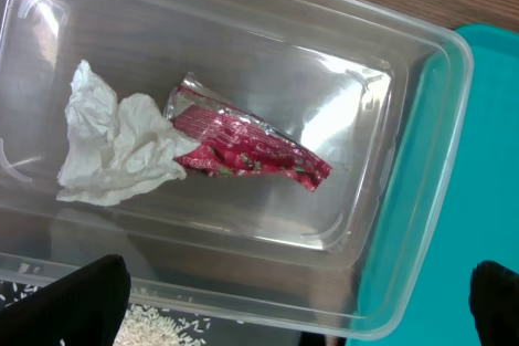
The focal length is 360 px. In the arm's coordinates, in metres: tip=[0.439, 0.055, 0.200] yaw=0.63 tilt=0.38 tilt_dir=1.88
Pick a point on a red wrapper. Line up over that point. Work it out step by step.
Red wrapper: pixel (245, 148)
Spot straight below the gripper: (270, 172)
Gap right in the picture ≈ -0.018 m
Gap up in the picture ≈ 0.018 m
Picture right, in the arm's axes = (cos(yaw), sin(yaw)) = (cos(0.63), sin(0.63)) = (0.808, 0.589)
Picture up, in the arm's axes = (-sin(yaw), cos(yaw)) = (-0.589, 0.808)
Move = gap right * picture right + gap up * picture up = -0.018 * (0.808, 0.589) + 0.018 * (-0.589, 0.808) = (-0.025, 0.004) m
New position = tip + move = (0.439, 0.055) + (-0.025, 0.004) = (0.414, 0.059) m
Length of the move = sqrt((-0.025)^2 + 0.004^2) = 0.025 m
Lined up before the move (within 0.02 m)? 0.025 >= 0.02, so no
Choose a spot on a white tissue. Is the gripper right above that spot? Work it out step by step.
White tissue: pixel (127, 142)
Spot straight below the gripper: (270, 172)
Gap right in the picture ≈ -0.096 m
Gap up in the picture ≈ 0.023 m
Picture right, in the arm's axes = (cos(yaw), sin(yaw)) = (cos(0.63), sin(0.63)) = (0.808, 0.589)
Picture up, in the arm's axes = (-sin(yaw), cos(yaw)) = (-0.589, 0.808)
Move = gap right * picture right + gap up * picture up = -0.096 * (0.808, 0.589) + 0.023 * (-0.589, 0.808) = (-0.091, -0.038) m
New position = tip + move = (0.439, 0.055) + (-0.091, -0.038) = (0.348, 0.017) m
Length of the move = sqrt((-0.091)^2 + (-0.038)^2) = 0.099 m
Lined up (within 0.02 m)? 0.099 >= 0.02, so no
